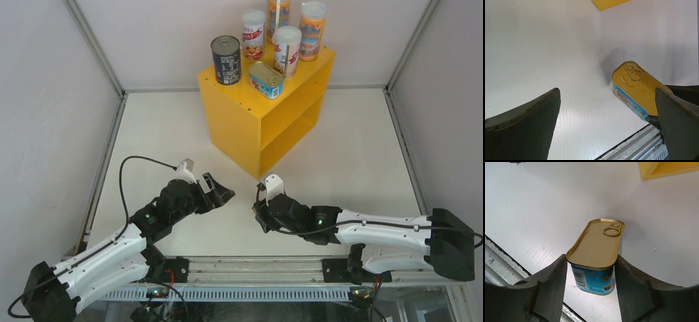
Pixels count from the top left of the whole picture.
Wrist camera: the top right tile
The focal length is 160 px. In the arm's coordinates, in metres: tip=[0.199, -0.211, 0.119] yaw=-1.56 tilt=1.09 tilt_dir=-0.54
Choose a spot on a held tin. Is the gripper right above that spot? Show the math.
Held tin: at (638, 88)
Going straight down, the gripper lands at: (551, 85)
Gap right in the image ≈ 0.096 m
Gap up in the image ≈ -0.008 m
Image right, in the arm's axes = (cos(yaw), sin(yaw)) = (cos(-1.56), sin(-1.56)) = (0.011, -1.000)
Image up, in the arm's axes = (-sin(yaw), cos(yaw)) = (1.000, 0.011)
Move = gap right * image right + gap up * image up = 0.096 * (0.011, -1.000) + (-0.008) * (1.000, 0.011) = (-0.007, -0.096) m
Goal = tip + move = (0.199, -0.211) + (-0.007, -0.096) = (0.192, -0.307) m
Length of the move = sqrt((-0.007)^2 + (-0.096)^2) = 0.096 m
Lined up (within 0.02 m)? 0.096 >= 0.02, so no
